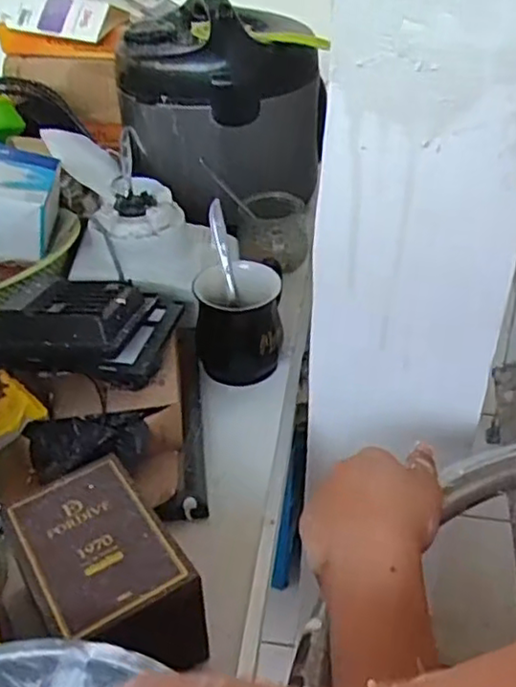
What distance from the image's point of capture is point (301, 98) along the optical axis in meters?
0.725

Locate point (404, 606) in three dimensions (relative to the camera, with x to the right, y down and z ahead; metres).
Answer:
(0.072, 0.130, 0.335)

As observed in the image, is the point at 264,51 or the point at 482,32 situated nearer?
the point at 482,32

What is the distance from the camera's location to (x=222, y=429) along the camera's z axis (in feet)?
2.028

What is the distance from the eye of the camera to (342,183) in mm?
498

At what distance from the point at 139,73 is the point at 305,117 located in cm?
19.6

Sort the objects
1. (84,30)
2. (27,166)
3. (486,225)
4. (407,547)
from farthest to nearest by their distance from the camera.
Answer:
1. (84,30)
2. (27,166)
3. (486,225)
4. (407,547)

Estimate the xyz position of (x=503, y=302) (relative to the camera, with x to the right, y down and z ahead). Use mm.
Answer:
(198, -33, 540)

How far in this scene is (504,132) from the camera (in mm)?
441

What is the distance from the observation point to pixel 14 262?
0.642 m

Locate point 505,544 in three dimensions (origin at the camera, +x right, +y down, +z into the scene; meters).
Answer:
(0.390, 0.316, 1.068)

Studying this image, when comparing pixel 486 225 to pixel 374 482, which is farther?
pixel 486 225

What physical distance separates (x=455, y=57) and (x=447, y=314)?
21.4 centimetres

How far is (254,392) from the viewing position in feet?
2.136

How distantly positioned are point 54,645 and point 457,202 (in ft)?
1.270

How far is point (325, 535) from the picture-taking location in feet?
1.266

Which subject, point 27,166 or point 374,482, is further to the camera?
point 27,166

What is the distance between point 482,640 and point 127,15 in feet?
3.440

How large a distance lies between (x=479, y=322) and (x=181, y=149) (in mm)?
422

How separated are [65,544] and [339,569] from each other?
0.546 feet

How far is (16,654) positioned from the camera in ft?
1.055

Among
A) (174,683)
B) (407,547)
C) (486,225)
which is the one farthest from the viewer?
(486,225)

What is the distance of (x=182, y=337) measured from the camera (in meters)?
0.666
